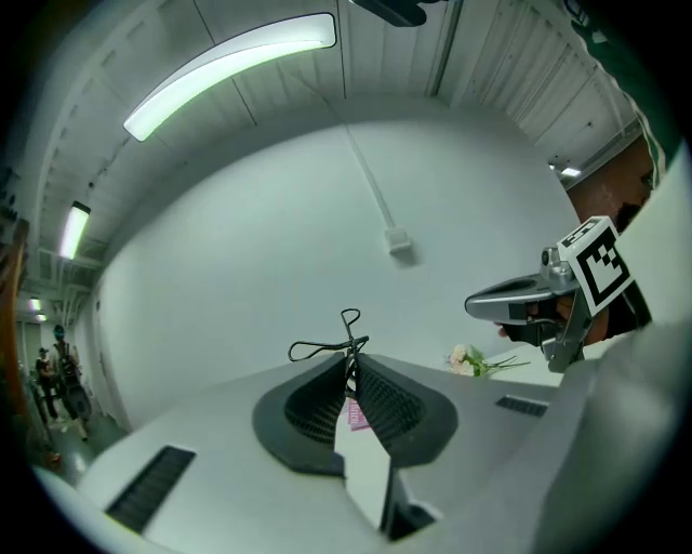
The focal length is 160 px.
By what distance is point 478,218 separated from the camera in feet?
2.081

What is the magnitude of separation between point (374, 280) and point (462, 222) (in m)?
0.500

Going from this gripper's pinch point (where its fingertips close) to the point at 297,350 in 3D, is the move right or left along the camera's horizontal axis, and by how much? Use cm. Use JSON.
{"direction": "left", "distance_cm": 19.6}

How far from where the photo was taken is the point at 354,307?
60.7 centimetres

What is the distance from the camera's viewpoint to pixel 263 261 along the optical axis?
2.178 ft

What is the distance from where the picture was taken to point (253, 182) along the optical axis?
29.38 inches

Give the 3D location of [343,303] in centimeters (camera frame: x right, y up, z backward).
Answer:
(-0.9, -10.6, -61.3)

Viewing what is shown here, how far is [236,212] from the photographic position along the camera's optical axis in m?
0.721

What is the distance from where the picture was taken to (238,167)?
782 mm

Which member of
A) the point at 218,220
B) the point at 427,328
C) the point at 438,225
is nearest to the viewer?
the point at 427,328

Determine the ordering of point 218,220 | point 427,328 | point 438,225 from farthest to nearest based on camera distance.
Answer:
point 218,220 → point 438,225 → point 427,328

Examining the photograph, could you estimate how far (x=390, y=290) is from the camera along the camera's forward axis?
0.609m

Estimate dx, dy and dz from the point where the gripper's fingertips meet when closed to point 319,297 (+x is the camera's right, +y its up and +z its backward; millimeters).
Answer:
(-110, -30, -513)

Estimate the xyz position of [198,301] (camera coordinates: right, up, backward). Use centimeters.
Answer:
(-75.3, -13.1, -65.9)

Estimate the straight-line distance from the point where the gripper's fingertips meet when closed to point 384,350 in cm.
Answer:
53.4

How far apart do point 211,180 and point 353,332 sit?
1.247 metres

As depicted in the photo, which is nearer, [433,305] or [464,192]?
[433,305]

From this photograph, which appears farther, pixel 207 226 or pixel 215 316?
pixel 207 226

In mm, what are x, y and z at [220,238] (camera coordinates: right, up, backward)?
(-645, 191, -703)

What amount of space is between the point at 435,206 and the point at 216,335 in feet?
3.880

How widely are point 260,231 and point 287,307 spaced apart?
0.379 metres

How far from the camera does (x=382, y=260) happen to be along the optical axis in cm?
63.0

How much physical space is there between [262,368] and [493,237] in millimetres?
1211

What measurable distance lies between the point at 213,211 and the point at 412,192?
106.0cm

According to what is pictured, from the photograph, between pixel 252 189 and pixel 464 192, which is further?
pixel 252 189

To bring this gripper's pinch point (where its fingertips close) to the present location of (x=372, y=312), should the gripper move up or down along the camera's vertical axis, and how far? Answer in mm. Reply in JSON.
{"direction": "down", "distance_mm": 85}

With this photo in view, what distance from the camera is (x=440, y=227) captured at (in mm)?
637
